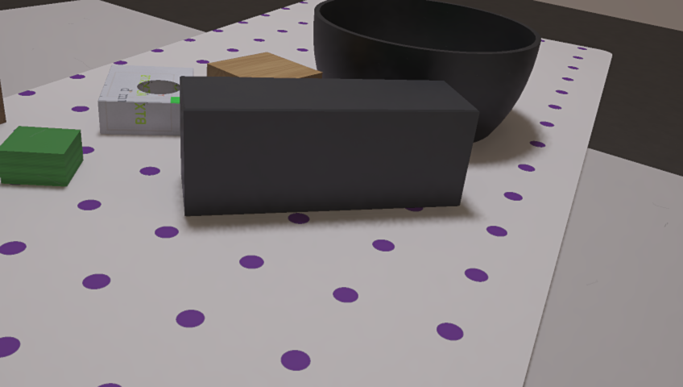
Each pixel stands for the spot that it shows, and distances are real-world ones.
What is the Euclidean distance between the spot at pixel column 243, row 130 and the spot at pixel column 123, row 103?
Approx. 11.2 cm
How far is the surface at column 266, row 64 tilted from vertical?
Approx. 90°
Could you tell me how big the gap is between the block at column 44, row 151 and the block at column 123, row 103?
Approx. 3.4 cm
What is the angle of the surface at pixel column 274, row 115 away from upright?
Approx. 1°
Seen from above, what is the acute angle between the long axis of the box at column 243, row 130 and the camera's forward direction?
Approx. 73°
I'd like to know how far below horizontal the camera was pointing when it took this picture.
Approx. 28°
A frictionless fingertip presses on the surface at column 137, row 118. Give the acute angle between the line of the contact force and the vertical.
Approx. 90°
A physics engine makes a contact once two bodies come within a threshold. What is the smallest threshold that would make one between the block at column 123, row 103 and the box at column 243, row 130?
Approx. 4.9 cm
